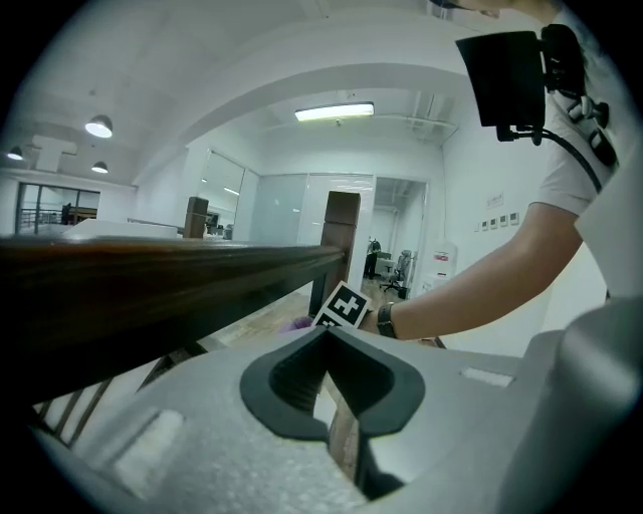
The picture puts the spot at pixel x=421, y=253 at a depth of 2.2m.
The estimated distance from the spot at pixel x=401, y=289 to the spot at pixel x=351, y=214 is 3.4m.
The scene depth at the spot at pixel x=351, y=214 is 0.7m.
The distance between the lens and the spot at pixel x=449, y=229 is 1.8m.
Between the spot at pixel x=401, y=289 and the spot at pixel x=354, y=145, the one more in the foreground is the spot at pixel x=354, y=145.
